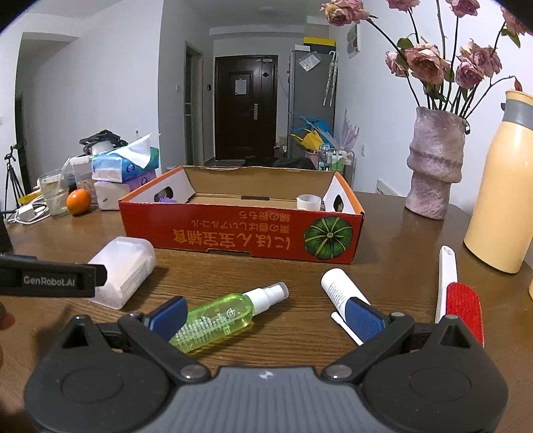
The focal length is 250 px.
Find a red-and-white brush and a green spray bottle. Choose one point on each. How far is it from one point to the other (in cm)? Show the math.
Red-and-white brush: at (458, 299), depth ≈ 19.5 cm
Green spray bottle: at (217, 319), depth ≈ 18.9 cm
Offset across the image ≈ 23.7 cm
Depth offset = 19.5 - 18.9 = 0.6 cm
Straight-line distance = sqrt(offset across the image^2 + depth offset^2) = sqrt(23.7^2 + 0.6^2) = 23.7 cm
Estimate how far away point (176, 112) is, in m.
2.763
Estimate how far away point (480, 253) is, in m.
0.309
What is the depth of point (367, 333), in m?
0.104
